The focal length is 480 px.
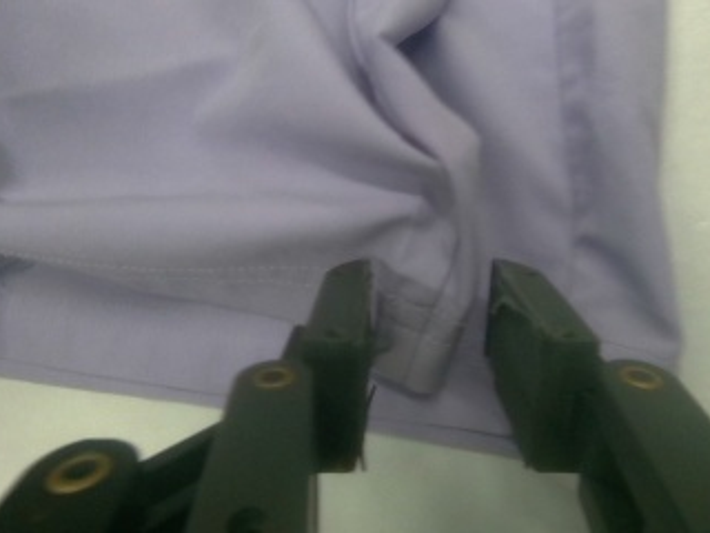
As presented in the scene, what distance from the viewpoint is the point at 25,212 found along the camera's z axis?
151 mm

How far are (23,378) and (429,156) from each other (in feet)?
0.429

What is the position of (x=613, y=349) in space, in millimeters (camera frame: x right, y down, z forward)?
(50, 16, 89)

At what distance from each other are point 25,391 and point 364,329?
0.404 feet

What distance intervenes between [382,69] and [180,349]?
0.088 meters

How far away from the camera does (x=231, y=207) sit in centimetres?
12.6

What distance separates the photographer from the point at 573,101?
4.21 inches

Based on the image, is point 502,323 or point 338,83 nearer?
point 502,323

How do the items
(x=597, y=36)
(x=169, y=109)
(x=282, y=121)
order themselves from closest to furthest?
1. (x=597, y=36)
2. (x=282, y=121)
3. (x=169, y=109)

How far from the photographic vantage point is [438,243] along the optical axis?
106 millimetres

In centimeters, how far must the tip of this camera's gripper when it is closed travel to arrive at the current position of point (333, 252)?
2.4

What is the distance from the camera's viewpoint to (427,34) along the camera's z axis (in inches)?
5.28

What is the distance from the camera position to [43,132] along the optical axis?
178mm

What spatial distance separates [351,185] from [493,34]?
0.184ft

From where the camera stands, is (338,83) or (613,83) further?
(338,83)

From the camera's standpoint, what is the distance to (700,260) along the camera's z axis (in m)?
0.111

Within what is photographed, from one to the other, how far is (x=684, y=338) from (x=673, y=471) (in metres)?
0.063

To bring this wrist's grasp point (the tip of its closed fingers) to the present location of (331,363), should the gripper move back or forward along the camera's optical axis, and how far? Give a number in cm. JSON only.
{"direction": "back", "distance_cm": 4.0}

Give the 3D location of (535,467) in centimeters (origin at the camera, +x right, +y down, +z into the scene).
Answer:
(2.8, 3.1, 7.3)

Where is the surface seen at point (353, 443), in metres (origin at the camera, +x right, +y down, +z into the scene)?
(0.000, 0.027, 0.073)

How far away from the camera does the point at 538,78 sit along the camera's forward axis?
114mm

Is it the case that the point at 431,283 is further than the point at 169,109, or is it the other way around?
the point at 169,109

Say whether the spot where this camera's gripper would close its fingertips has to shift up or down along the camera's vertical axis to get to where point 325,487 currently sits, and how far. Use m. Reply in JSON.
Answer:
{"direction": "down", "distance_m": 0.048}

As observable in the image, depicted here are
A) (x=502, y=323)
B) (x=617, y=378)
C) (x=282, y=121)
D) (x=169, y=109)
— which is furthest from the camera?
(x=169, y=109)

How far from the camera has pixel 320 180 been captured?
0.127 metres

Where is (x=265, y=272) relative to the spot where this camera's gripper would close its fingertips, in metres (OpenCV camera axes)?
(-0.038, -0.005, 0.009)

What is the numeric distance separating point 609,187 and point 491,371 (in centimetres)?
4.5
